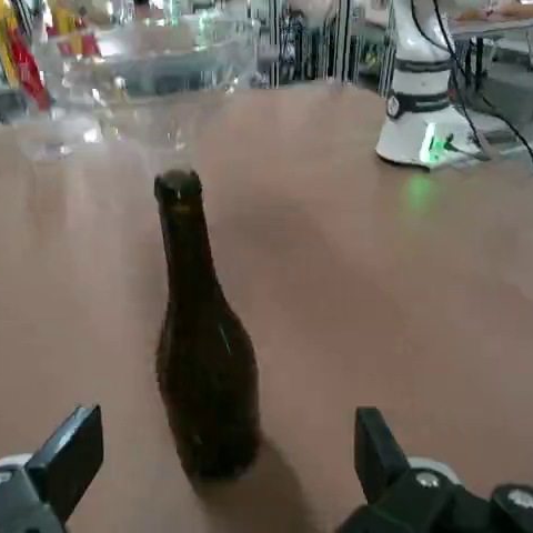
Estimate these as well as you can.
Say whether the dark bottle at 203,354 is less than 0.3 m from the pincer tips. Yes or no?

Yes.

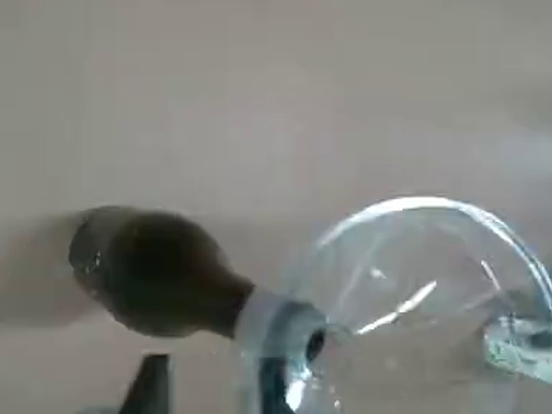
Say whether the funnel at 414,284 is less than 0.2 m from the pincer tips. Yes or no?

Yes.

